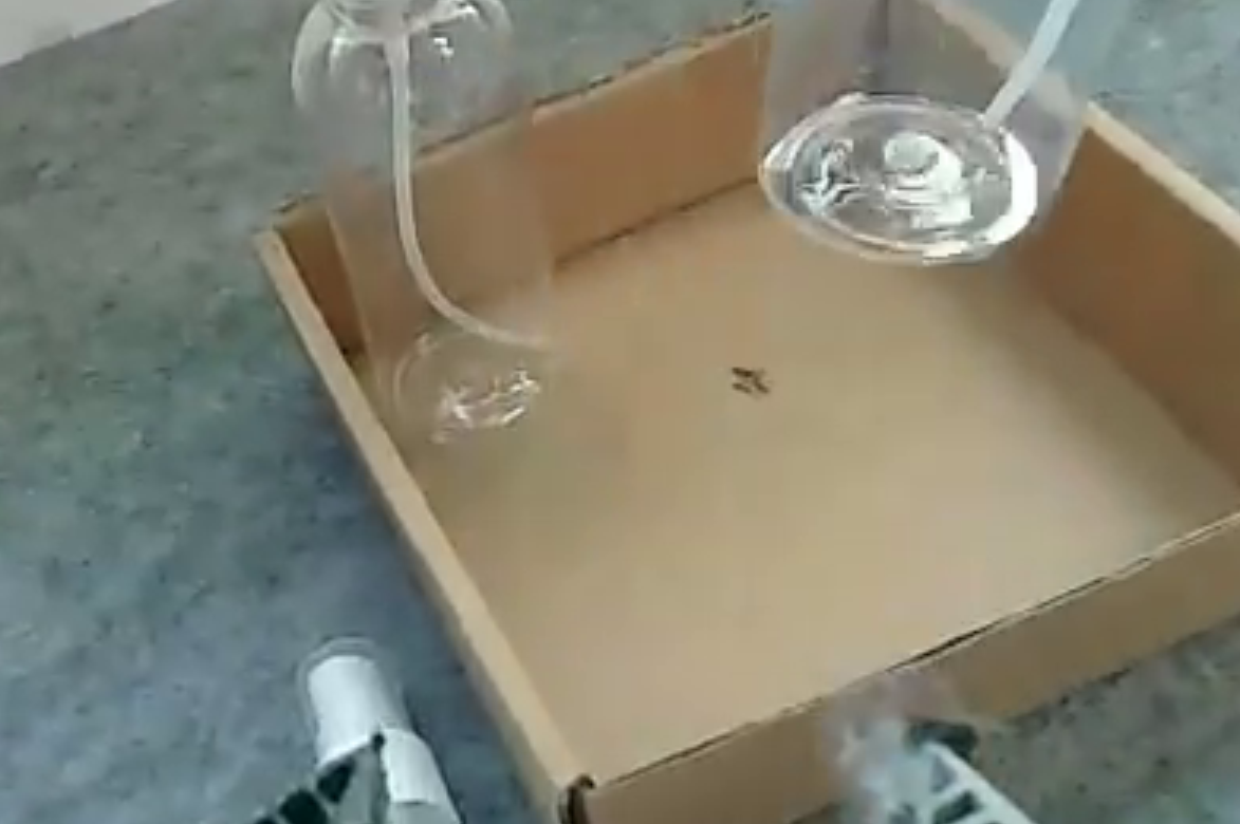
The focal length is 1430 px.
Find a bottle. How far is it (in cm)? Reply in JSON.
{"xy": [410, 96], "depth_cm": 24.6}
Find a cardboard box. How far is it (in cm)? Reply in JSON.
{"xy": [813, 473], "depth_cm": 28.4}
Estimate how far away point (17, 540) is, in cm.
31.5
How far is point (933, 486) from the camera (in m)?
0.28
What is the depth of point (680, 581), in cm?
27.4
